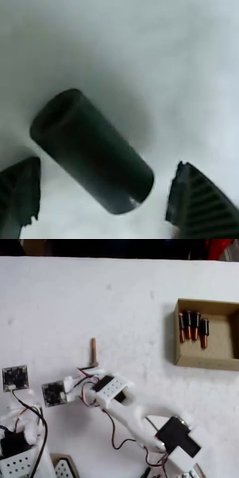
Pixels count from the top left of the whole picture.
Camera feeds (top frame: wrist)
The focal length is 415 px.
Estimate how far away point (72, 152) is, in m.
0.124
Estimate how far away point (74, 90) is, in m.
0.131
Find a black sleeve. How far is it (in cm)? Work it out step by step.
Pixel: (91, 149)
Endpoints: (45, 104), (142, 201)
Apparent size = √((142 - 45)² + (201 - 104)²) = 137 px
True size ≈ 4.3 cm
Distance = focal length × true size / apparent size = 415 × 4.3 / 137 = 13.0 cm
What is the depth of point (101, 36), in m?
0.130
